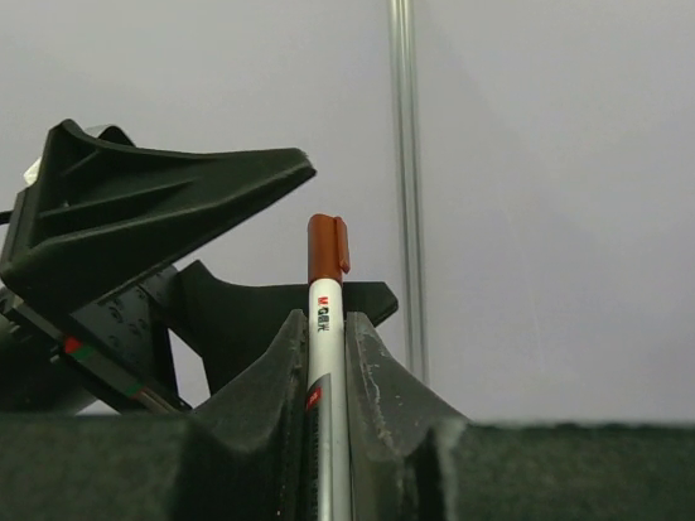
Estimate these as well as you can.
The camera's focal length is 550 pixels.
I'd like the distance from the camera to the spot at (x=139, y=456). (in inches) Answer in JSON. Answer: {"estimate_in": 1.3}
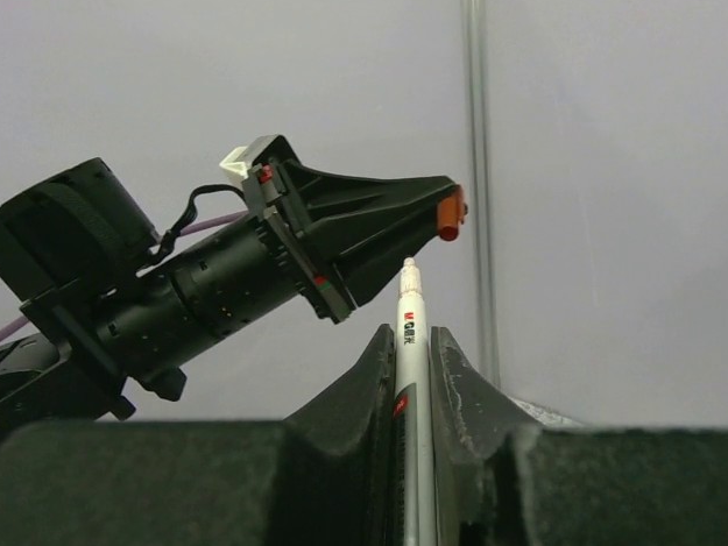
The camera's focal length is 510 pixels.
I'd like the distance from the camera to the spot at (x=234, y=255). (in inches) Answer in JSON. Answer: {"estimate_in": 11.1}
